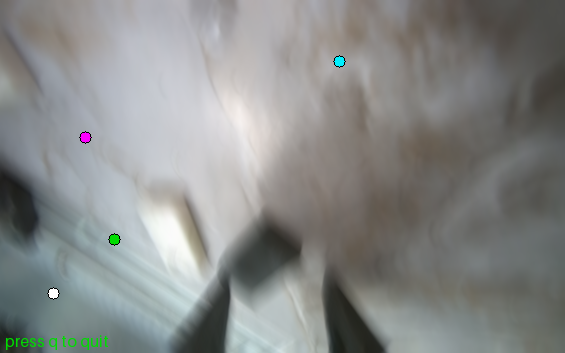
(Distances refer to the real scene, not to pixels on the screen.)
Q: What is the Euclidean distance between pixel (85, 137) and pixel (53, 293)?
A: approximately 24.8 cm
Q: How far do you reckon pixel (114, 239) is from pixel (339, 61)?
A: approximately 17.7 cm
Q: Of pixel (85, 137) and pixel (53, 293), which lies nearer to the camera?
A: pixel (85, 137)
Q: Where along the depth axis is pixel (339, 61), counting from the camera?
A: approximately 6.0 cm
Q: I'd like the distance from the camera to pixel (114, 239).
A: approximately 14.3 cm
